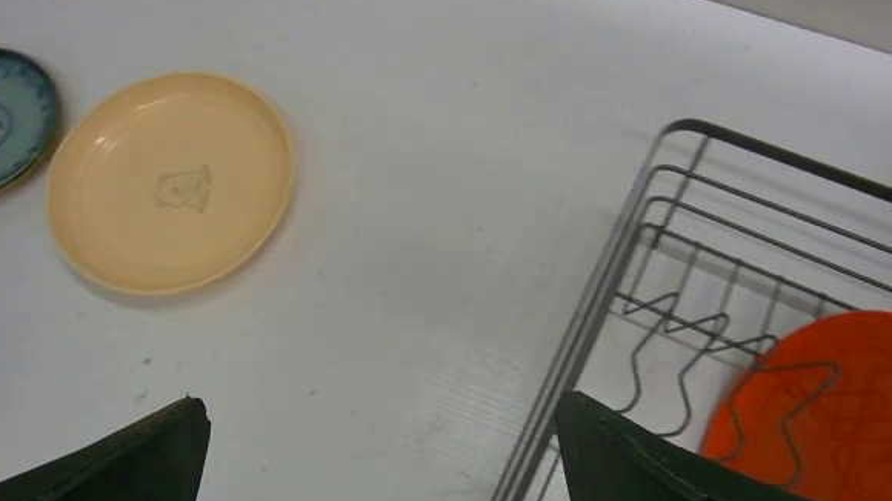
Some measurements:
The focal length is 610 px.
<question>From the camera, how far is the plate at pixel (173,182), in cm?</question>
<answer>It's about 49.3 cm away.</answer>
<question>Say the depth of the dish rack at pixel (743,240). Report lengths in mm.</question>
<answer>About 453 mm from the camera.</answer>
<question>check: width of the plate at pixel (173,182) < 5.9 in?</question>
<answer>Nope.</answer>
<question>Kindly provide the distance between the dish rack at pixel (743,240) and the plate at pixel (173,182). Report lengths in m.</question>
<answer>About 0.448 m.</answer>
